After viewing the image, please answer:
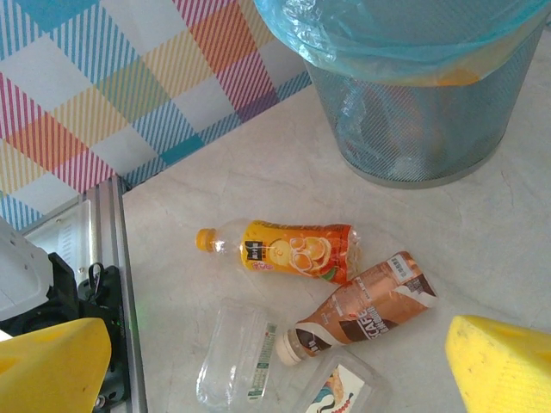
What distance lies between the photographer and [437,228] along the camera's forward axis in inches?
15.06

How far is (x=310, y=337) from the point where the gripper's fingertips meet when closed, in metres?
0.26

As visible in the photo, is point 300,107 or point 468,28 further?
point 300,107

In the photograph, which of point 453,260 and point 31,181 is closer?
point 453,260

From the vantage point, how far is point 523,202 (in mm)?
365

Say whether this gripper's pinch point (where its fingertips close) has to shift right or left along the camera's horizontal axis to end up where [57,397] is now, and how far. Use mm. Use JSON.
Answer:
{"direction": "left", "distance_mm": 48}

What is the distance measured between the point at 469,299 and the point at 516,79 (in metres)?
0.21

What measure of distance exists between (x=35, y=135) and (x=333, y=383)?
1.916 ft

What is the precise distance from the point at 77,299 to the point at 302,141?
14.77 inches

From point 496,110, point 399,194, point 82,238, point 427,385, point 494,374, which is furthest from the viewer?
point 82,238

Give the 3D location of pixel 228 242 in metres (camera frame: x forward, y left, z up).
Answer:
(0.417, 0.053, -0.042)

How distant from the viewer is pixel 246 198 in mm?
509

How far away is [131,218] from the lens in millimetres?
576

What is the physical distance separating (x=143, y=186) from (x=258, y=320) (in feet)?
1.25

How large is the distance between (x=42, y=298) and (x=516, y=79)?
1.652 feet

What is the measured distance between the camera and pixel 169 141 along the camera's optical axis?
25.81 inches

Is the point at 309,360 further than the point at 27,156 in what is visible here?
No

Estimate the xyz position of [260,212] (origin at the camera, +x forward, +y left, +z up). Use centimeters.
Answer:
(48.4, 1.6, -0.8)

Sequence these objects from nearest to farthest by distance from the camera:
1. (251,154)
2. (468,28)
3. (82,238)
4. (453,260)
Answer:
1. (468,28)
2. (453,260)
3. (251,154)
4. (82,238)

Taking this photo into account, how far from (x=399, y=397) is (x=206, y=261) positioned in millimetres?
283

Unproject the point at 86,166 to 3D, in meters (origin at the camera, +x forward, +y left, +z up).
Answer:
(0.628, 0.346, 0.077)

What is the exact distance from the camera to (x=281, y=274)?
0.42 m

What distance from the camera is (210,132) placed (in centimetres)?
67.5

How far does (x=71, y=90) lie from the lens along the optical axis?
20.69 inches

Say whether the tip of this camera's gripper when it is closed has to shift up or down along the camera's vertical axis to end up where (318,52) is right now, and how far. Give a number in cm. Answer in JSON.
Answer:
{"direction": "up", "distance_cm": 16.0}

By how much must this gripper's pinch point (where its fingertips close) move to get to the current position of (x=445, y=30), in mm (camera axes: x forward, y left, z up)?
(135, -117, 156)

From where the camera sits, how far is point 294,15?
26.1 centimetres
